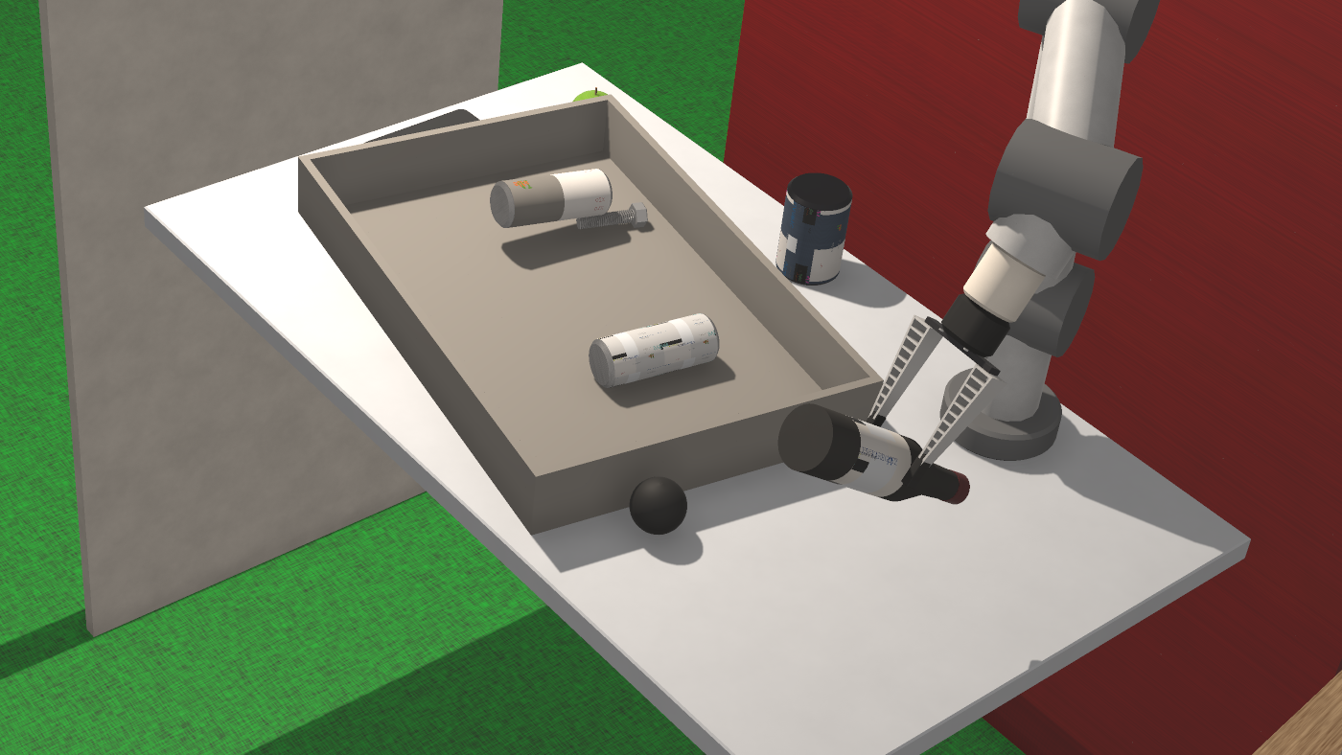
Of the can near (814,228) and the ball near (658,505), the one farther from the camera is the can.
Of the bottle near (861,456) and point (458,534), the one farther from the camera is point (458,534).
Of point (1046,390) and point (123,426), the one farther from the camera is point (123,426).
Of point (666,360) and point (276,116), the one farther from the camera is point (276,116).
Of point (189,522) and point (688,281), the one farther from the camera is point (189,522).
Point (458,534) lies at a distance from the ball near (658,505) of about 1.3 meters.
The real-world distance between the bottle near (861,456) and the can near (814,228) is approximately 0.6 meters.
